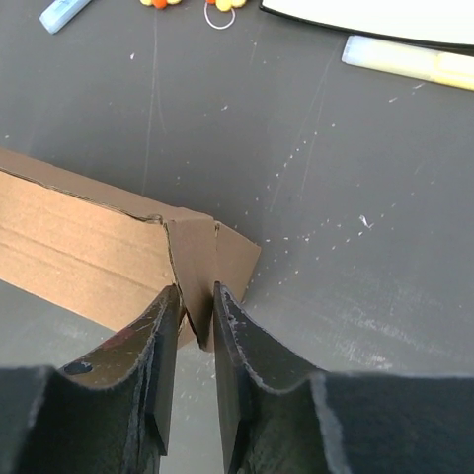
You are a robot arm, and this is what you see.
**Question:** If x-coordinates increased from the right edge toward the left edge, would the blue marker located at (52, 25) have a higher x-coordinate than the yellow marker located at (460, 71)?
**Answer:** yes

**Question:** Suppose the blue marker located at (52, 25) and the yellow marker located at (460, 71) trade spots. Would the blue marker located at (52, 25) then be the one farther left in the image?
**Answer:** no

